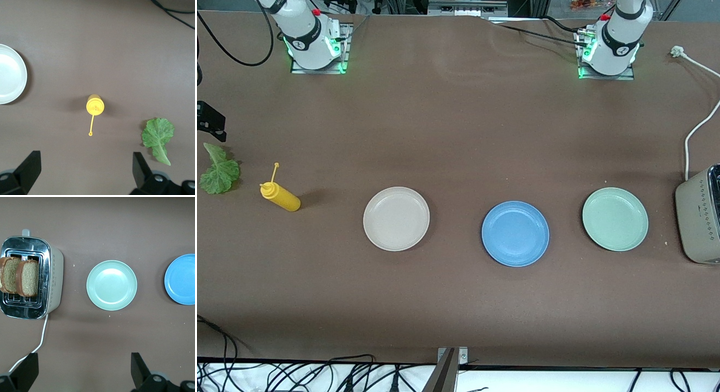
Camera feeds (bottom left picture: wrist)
Input: How far apart sideways are the gripper tips and the toaster at (55, 280), and in what direction in millimeters?
Output: 125 to the left
Input: From the fingertips, how far forward (along the gripper axis) is the toaster at (55, 280) in millimeters? Just the number.
Output: 374
